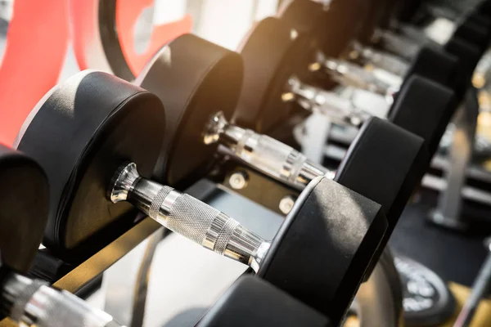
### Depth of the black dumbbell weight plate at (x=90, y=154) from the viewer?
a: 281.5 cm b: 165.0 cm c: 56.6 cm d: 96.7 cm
c

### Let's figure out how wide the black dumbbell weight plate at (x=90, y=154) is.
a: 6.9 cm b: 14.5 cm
b

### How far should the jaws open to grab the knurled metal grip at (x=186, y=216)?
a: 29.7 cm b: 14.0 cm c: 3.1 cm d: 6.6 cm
c

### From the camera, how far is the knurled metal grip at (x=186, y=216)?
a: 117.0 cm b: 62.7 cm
b

